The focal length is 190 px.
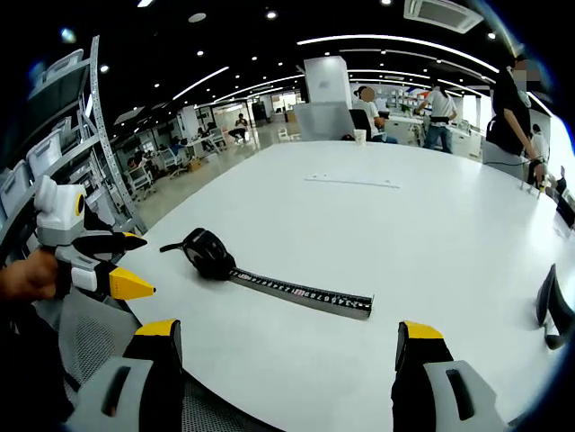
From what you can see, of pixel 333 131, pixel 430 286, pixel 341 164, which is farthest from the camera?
pixel 333 131

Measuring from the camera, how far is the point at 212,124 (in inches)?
188.04

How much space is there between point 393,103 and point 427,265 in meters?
5.600

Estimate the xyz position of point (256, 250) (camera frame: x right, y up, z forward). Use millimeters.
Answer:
(-65, -40, 363)

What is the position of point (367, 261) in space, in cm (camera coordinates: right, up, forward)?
(12.7, -5.2, 29.3)

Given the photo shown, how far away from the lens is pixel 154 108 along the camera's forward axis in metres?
3.650

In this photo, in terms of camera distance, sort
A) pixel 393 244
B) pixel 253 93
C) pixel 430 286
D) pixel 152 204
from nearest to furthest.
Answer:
1. pixel 430 286
2. pixel 393 244
3. pixel 152 204
4. pixel 253 93

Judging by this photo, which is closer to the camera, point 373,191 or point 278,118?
point 373,191

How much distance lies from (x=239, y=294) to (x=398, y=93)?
6.069 m

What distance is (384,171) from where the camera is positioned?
566 mm

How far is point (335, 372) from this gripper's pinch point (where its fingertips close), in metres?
0.119

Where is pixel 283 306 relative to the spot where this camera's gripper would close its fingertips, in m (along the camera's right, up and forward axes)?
(-0.013, -0.047, 0.131)

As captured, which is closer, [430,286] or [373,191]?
[430,286]

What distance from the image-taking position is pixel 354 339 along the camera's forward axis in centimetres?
19.6

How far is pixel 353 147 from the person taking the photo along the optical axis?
33.55 inches

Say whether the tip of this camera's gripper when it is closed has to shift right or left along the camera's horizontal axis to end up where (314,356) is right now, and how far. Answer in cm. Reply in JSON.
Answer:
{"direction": "right", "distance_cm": 2.6}

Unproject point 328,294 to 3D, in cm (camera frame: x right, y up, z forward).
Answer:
(5.3, -8.9, 24.7)

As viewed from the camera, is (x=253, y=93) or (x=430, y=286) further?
(x=253, y=93)

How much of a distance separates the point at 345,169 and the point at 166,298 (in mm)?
640

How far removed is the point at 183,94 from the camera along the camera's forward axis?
3.888 m

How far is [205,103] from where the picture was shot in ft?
15.637

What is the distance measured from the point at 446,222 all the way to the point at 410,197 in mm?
125

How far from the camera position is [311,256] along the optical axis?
0.328 m

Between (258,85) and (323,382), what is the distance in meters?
6.548

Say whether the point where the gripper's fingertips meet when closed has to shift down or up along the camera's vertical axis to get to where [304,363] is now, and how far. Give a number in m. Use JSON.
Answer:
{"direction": "down", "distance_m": 0.096}

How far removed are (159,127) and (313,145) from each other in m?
6.186

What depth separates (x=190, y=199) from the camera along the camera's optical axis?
68.7 centimetres
